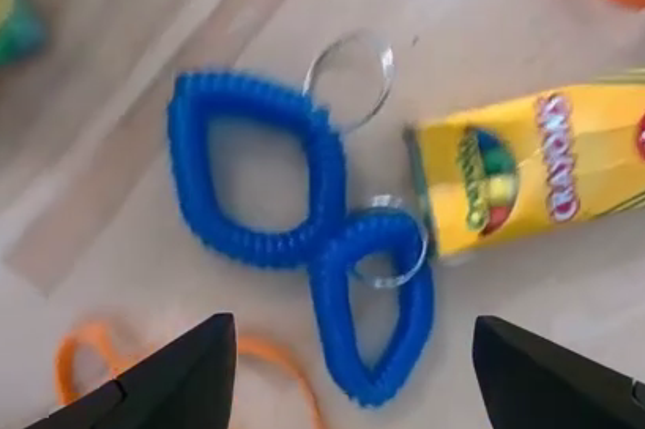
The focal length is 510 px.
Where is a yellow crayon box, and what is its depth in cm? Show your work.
Location: (582, 152)
Opposite edges: (584, 85), (616, 211)
Apparent size = √((616 − 584)² + (211 − 85)²) = 130 px
True size ≈ 3.7 cm
Depth = focal length × true size ÷ apparent size = 510 × 3.7 ÷ 130 = 14.5 cm
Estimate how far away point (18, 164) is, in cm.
14.0
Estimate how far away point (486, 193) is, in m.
0.14
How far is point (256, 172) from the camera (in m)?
0.15
